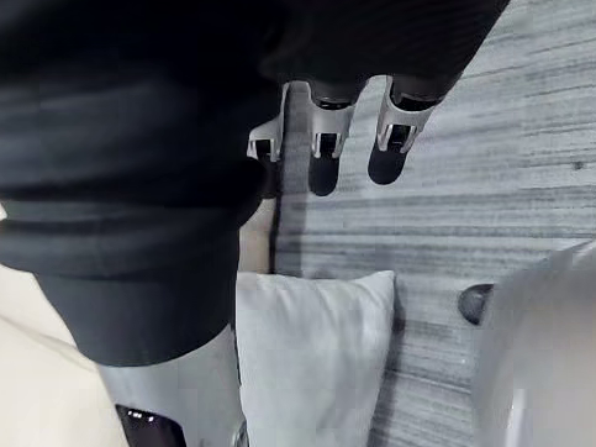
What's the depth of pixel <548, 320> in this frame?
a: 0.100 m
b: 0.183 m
b
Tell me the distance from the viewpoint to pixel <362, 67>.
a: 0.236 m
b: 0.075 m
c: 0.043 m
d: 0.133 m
b
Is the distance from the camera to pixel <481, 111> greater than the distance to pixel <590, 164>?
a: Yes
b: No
a
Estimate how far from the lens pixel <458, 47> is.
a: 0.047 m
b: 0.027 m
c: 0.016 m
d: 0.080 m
d
